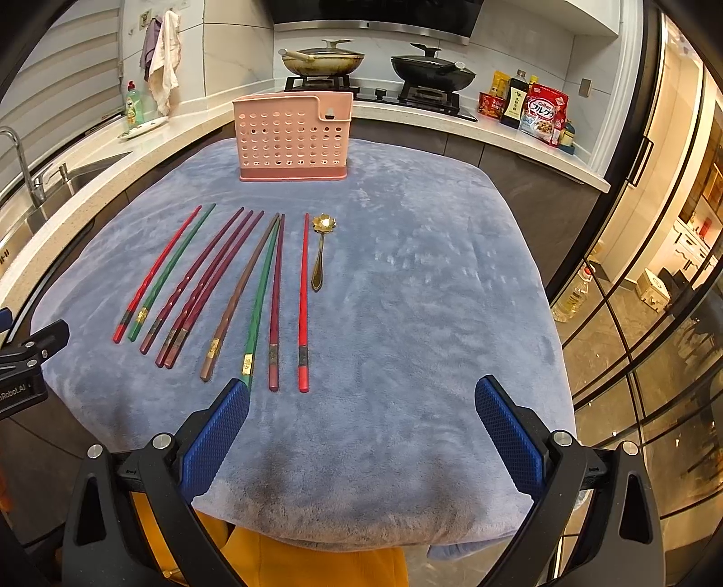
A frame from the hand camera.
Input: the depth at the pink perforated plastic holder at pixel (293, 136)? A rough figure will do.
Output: Approximately 36 cm
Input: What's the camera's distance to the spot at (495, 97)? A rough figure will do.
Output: Approximately 85 cm
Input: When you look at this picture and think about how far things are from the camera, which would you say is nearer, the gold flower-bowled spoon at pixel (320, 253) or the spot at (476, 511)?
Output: The spot at (476, 511)
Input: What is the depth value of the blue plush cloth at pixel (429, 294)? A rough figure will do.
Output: Approximately 29 cm
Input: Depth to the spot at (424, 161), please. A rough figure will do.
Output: Approximately 54 cm
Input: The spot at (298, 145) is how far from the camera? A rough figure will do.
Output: Approximately 38 cm
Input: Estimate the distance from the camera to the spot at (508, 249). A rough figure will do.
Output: Approximately 36 cm
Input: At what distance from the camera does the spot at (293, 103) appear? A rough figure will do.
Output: Approximately 32 cm
